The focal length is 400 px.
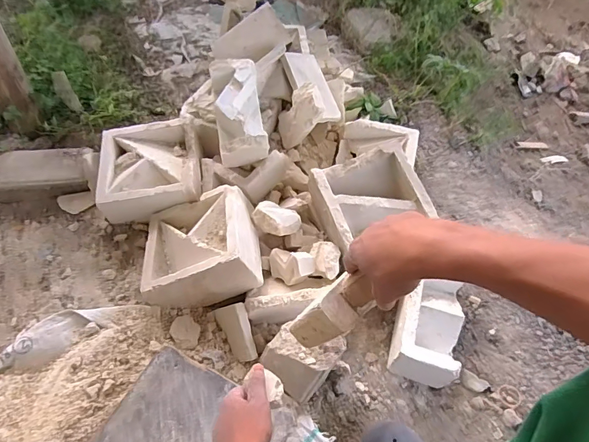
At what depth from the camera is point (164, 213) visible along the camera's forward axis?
810 mm

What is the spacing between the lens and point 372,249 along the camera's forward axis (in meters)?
0.367

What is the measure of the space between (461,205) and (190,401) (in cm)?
71.8

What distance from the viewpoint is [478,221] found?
926 mm

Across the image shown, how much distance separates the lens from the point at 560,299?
26.8 centimetres

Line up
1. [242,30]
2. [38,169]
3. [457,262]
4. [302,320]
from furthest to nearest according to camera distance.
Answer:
[242,30] → [38,169] → [302,320] → [457,262]

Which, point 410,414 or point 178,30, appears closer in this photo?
point 410,414

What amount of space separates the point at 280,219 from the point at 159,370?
1.106 feet

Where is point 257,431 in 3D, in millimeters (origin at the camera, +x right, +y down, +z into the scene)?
(-43, 242, 461)

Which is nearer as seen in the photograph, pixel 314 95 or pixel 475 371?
pixel 475 371

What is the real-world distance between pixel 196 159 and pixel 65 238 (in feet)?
1.045

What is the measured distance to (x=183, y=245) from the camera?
0.756m

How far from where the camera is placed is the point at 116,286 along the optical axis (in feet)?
2.524

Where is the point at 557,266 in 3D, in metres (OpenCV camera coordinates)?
(0.174, 0.030, 0.269)

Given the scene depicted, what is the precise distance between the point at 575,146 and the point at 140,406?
1.591 m

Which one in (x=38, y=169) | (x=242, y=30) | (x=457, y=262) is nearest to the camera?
(x=457, y=262)

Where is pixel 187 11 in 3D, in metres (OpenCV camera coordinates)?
(-0.369, -0.721, 1.379)

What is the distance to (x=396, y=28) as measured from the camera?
1.270 metres

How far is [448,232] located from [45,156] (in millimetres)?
888

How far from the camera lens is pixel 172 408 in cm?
60.1

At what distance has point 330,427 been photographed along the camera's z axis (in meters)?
0.667

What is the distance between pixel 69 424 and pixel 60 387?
66mm

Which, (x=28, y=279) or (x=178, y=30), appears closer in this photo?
(x=28, y=279)
